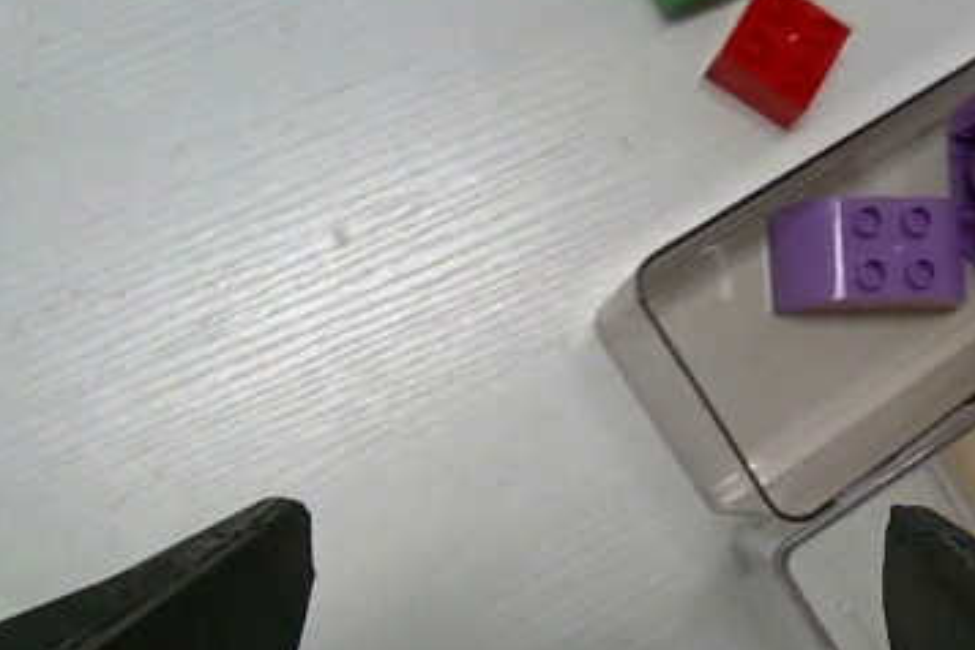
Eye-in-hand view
### Turn this picture through a full turn: is the lilac brick located at column 869, row 252 then on the right or left of it?
right

### Sliding the lilac brick located at column 869, row 252 straight sideways out of the frame, which way is the shorter trip, left or right?
right

